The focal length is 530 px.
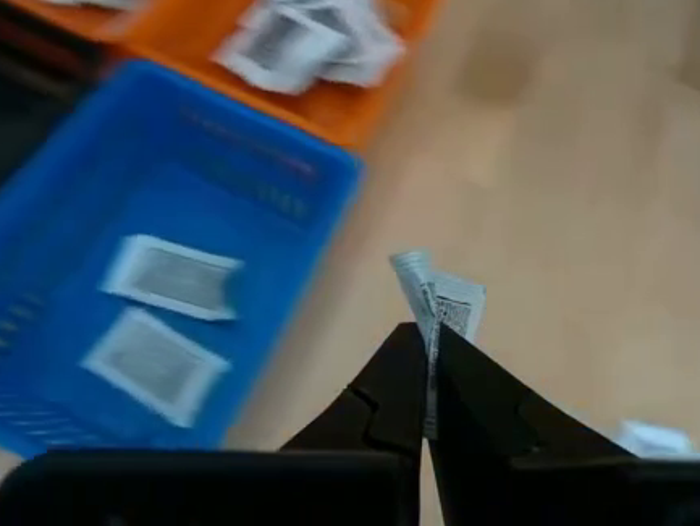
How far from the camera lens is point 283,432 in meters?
0.224

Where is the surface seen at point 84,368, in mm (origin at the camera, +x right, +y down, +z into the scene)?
(-112, 44, 223)

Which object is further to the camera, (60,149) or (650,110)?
(650,110)

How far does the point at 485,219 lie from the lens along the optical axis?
0.286 metres

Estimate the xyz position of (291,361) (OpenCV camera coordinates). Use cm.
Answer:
(-2.6, 4.4, 23.7)

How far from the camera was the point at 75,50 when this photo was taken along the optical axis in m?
0.238

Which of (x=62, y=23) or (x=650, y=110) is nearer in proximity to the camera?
(x=62, y=23)

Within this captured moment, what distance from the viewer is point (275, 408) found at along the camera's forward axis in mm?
228

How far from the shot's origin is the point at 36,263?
0.216 meters

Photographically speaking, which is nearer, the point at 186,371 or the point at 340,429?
the point at 340,429

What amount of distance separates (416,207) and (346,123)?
62mm

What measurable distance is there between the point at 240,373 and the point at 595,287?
0.645 ft

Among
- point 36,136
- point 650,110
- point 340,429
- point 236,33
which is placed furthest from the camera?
point 650,110

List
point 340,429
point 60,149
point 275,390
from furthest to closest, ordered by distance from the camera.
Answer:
1. point 275,390
2. point 60,149
3. point 340,429

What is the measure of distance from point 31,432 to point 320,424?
0.152m

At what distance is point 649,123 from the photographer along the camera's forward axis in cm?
33.7

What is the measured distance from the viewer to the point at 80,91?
0.234 m

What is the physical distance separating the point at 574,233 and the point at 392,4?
176 millimetres

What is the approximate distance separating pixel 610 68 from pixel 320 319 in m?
0.273

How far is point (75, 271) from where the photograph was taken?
0.779ft

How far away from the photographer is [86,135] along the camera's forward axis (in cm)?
21.5

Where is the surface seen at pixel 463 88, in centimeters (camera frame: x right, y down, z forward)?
(7.1, -10.9, 32.5)

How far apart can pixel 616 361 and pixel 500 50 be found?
8.31 inches
